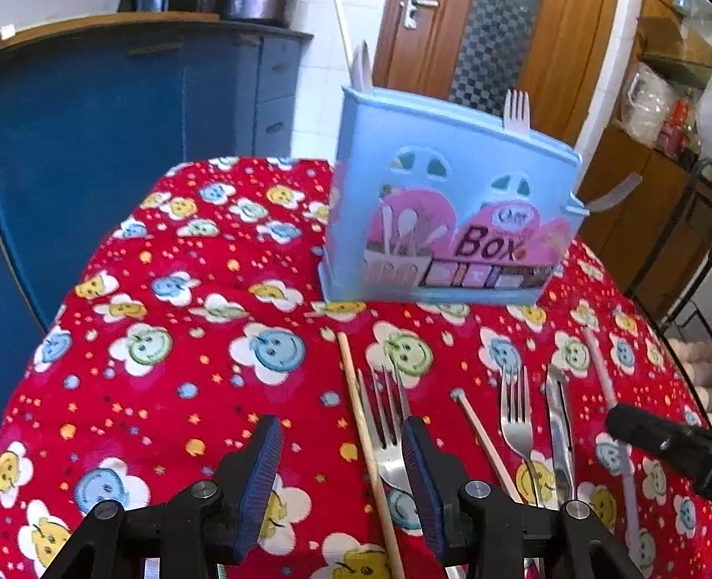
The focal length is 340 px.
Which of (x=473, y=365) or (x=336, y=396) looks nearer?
(x=336, y=396)

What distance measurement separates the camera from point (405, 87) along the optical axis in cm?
115.6

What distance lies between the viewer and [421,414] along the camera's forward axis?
171 mm

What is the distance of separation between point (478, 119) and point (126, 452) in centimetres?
29.4

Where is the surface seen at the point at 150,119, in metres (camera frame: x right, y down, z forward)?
(-0.382, -0.341, 0.512)

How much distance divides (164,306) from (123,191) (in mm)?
464

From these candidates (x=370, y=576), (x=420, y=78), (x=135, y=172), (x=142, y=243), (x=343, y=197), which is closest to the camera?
(x=370, y=576)

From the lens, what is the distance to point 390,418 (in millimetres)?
164

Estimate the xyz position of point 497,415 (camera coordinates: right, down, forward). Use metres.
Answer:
(0.084, 0.071, 0.178)

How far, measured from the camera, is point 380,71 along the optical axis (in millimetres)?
1130

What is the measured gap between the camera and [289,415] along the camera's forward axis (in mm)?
159

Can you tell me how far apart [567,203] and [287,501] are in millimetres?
244

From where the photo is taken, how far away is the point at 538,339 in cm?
22.9

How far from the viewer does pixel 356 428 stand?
0.16 m

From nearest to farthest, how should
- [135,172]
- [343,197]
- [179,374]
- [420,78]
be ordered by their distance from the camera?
[179,374], [343,197], [135,172], [420,78]

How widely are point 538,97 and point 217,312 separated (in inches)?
56.05

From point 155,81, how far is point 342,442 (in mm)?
683

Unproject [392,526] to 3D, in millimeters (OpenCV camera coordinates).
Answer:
(16, 99, 120)

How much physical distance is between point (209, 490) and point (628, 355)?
1.094ft

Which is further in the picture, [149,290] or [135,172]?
[135,172]

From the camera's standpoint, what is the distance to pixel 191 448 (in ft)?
0.44

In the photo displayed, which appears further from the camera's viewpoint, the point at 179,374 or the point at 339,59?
the point at 339,59

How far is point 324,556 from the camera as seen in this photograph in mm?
108
